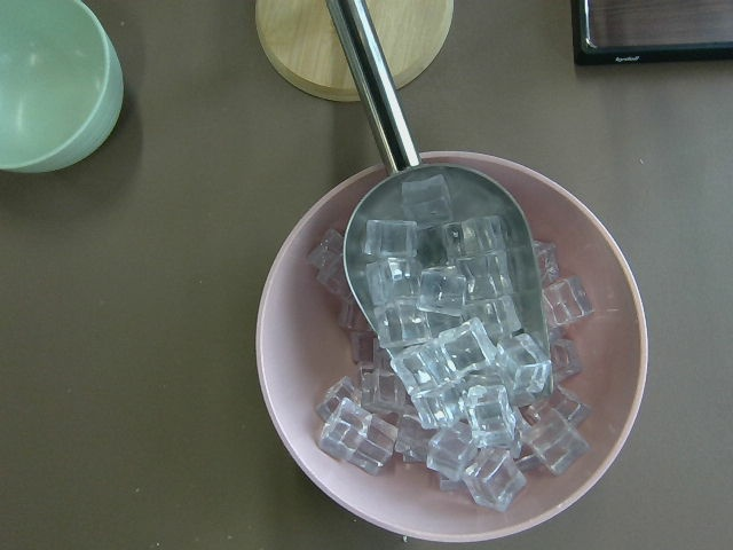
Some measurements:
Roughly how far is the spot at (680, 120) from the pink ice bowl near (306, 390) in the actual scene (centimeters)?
31.6 cm
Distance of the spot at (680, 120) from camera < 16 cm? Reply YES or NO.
NO
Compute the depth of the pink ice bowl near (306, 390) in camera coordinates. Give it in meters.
0.314 m
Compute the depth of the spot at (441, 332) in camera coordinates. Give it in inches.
11.0 in
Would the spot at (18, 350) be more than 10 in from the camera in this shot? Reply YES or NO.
YES
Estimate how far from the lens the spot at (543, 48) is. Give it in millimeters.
388 mm
